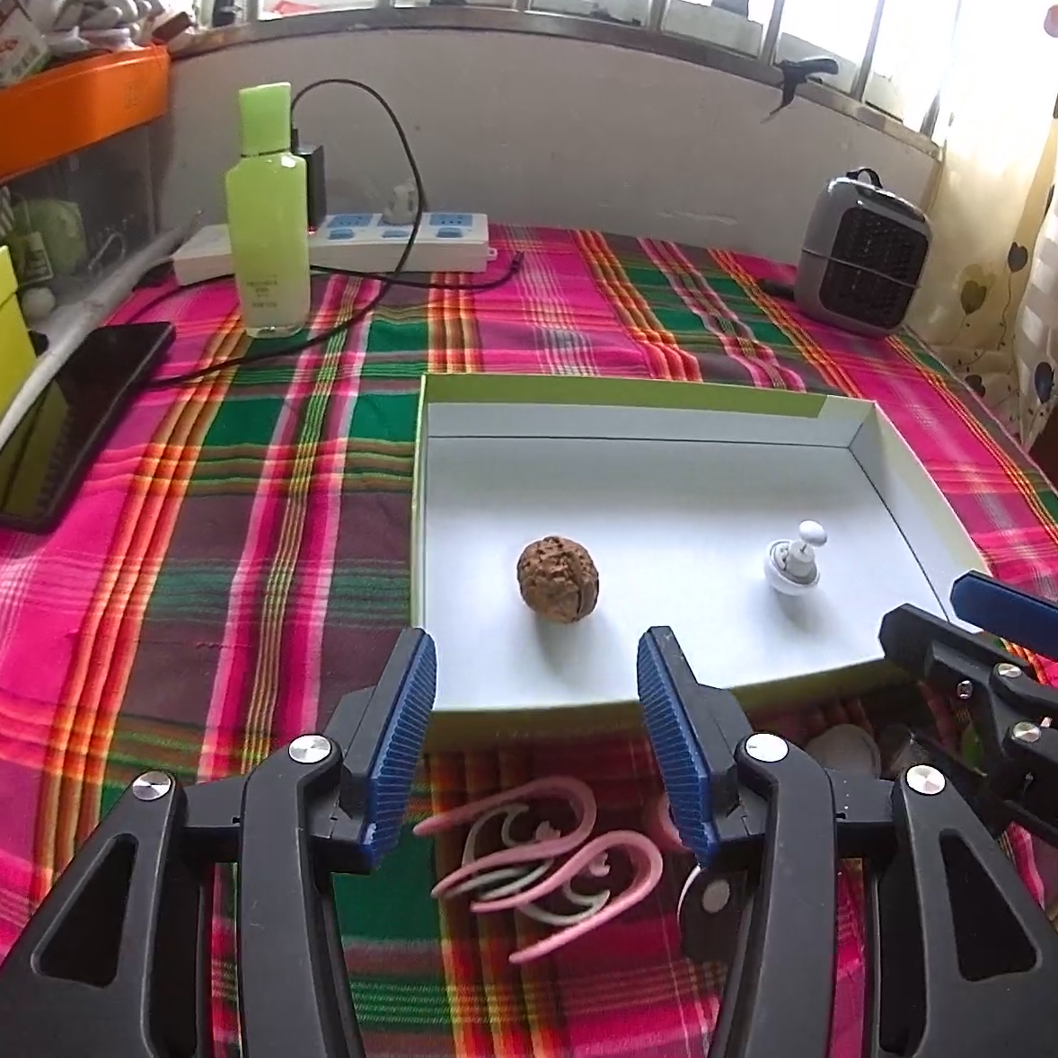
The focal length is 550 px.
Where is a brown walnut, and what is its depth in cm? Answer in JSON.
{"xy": [557, 581], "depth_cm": 17.5}
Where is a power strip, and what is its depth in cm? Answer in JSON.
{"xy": [401, 235], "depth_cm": 36.8}
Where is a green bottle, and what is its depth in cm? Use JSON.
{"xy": [266, 216], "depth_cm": 24.9}
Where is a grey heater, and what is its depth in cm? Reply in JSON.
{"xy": [859, 252], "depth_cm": 36.7}
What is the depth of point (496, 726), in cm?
13.7
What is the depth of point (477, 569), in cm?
20.1
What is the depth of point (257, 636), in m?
0.171
